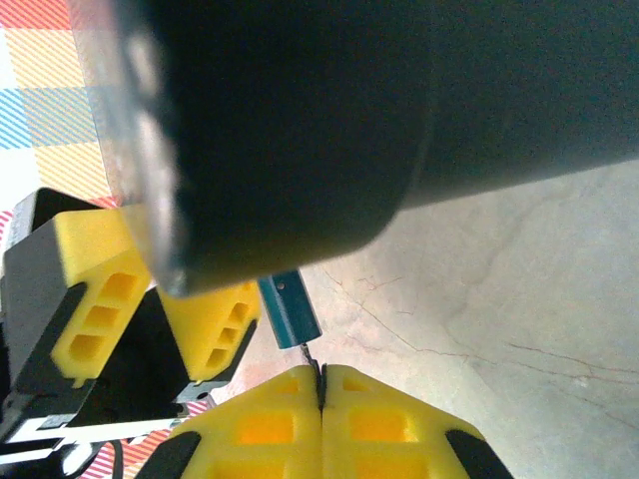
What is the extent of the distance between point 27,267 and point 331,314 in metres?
0.117

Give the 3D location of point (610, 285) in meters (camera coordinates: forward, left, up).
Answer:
(0.070, -0.054, -0.008)

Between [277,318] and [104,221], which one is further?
[104,221]

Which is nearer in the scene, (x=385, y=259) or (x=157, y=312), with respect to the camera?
(x=385, y=259)

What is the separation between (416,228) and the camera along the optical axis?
0.113 metres

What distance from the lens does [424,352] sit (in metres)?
0.122

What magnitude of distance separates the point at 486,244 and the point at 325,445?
5.9 centimetres

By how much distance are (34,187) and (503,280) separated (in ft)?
2.253

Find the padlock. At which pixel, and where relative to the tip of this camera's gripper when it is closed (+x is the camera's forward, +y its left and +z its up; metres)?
[288,309], offset (0.004, 0.008, 0.018)

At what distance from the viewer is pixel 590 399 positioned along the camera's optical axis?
78 millimetres

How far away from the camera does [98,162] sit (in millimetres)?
625

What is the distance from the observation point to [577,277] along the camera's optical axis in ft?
0.247

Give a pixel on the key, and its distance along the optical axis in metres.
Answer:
(317, 365), 0.089 metres

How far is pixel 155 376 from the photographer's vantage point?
185mm

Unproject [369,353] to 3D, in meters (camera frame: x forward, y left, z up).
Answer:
(0.151, -0.021, -0.044)

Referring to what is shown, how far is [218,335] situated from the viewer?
176 millimetres

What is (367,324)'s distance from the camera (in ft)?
0.486

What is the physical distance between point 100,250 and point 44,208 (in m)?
0.102

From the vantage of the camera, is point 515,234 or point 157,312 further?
point 157,312
